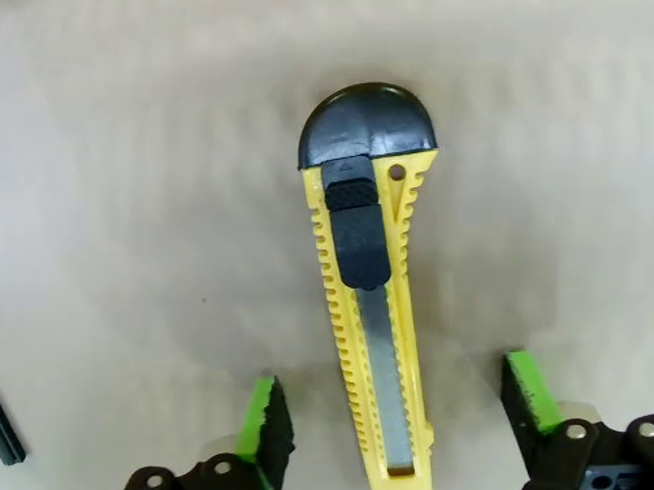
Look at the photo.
Straight-line distance, point <375, 443> to the slim yellow-and-black utility knife at pixel <372, 303>: 5 centimeters.
Measured point to point, point <77, 345> and point <519, 368> are 16 centimeters apart.
The camera is separated from the slim yellow-and-black utility knife at pixel <372, 303> by 13 centimeters.
The z-distance from the camera to point <131, 328> is 16 centimeters.
From where the picture was taken, point <473, 287> is about 14 centimeters away.
Going straight from point <131, 328> to point <473, 287> covers 12 centimeters.
